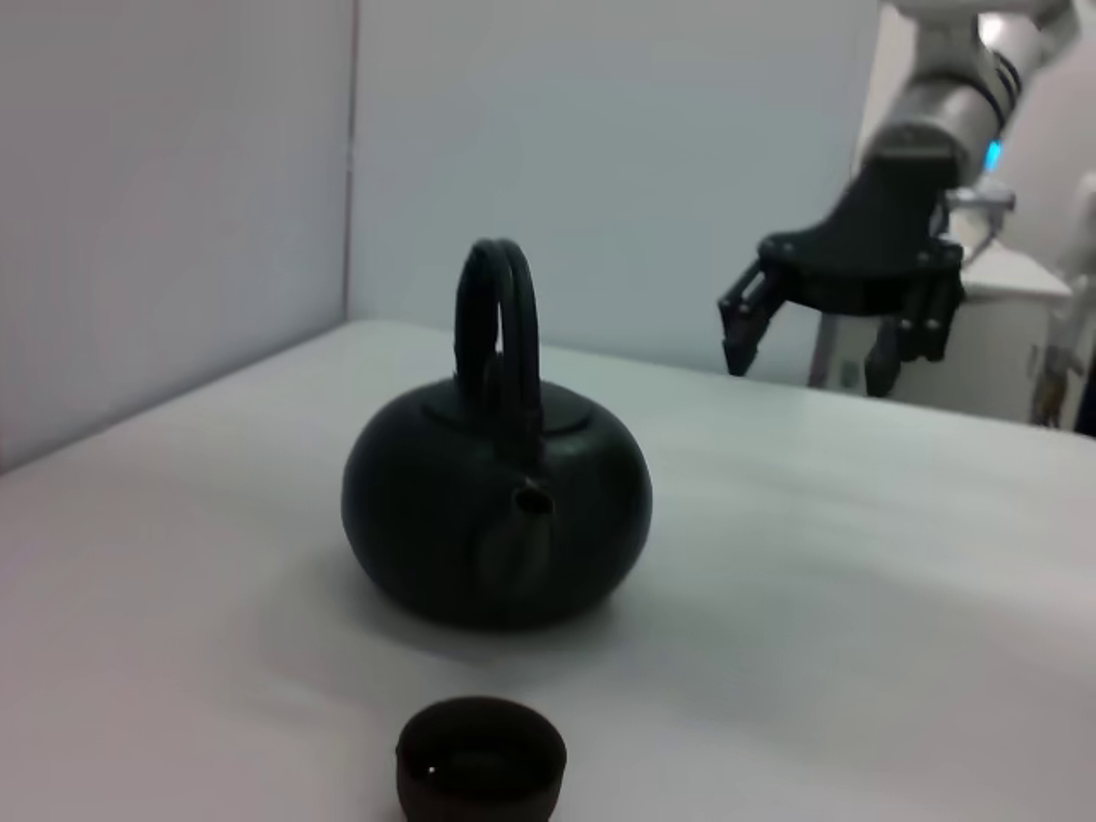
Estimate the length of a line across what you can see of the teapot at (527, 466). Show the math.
Real span: about 11.6 cm
Edges: (406, 393), (645, 537)
Apparent span = sqrt((645 - 406)^2 + (537 - 393)^2) = 279 px
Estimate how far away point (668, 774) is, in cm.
35.5
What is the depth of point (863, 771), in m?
0.366
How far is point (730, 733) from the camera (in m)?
0.380
